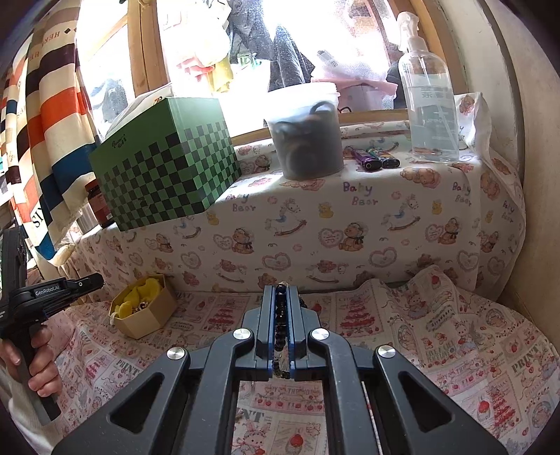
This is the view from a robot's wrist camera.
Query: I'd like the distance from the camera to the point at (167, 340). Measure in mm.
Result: Depth: 242 mm.
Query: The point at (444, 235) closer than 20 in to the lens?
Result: yes
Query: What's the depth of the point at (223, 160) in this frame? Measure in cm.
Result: The camera is 27 cm from the point at (223, 160).
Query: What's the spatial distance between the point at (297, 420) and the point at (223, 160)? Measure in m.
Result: It comes to 0.31 m.
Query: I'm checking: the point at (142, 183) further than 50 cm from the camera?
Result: no
